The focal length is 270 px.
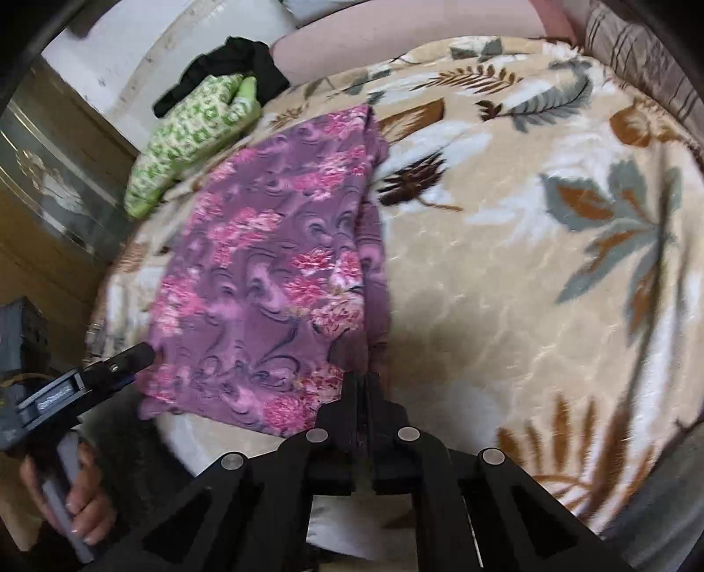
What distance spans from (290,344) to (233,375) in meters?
0.04

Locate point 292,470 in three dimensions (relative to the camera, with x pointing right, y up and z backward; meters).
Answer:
(-0.016, -0.042, -0.062)

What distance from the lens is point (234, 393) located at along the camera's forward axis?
0.14 metres

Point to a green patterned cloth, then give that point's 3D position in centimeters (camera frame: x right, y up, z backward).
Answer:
(194, 137), at (-37.9, 41.4, -46.3)

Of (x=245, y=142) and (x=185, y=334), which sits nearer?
(x=185, y=334)

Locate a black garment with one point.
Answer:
(229, 71)

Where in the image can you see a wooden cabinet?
(49, 211)

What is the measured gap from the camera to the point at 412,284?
16.0 centimetres

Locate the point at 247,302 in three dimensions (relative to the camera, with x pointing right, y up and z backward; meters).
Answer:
(-0.066, 0.005, -0.159)

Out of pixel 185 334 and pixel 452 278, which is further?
pixel 185 334

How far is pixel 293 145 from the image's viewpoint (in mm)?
220

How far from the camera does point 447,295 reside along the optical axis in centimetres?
14.6

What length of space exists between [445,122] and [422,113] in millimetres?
59

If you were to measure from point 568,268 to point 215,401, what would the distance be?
0.22m

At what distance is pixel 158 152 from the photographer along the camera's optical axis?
0.48 m

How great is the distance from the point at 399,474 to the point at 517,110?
0.32m

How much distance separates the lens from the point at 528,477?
0.05 meters

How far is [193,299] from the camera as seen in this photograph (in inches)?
7.18

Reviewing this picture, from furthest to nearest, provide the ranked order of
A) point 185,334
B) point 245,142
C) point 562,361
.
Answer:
point 245,142
point 185,334
point 562,361

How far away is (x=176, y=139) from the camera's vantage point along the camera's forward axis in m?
0.46
